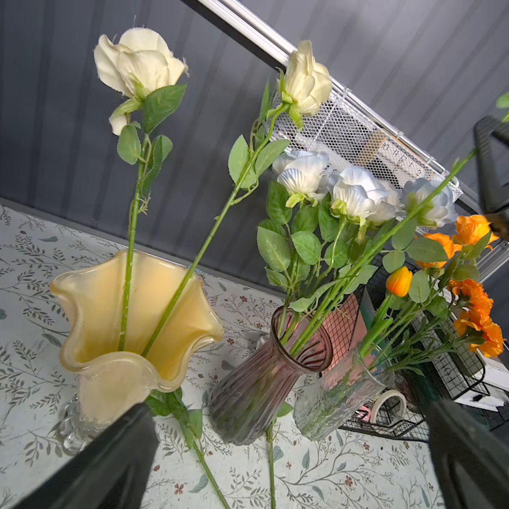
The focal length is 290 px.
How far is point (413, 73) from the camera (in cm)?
52.5
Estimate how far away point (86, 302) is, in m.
0.254
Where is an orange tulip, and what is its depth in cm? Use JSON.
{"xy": [398, 285], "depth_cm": 44.4}
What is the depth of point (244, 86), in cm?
51.7
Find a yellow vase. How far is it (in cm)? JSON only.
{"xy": [118, 380], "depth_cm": 24.7}
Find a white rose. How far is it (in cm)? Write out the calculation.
Position in the image: (307, 82)
Edge pixels: (286, 72), (331, 85)
Span in pixels = √((331 - 286)² + (85 - 72)²) = 47 px
True span ≈ 5.4 cm
Distance from the camera = focal length · true span / span in pixels = 290 · 5.4 / 47 = 33.3 cm
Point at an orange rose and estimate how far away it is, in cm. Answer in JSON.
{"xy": [451, 248], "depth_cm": 45.3}
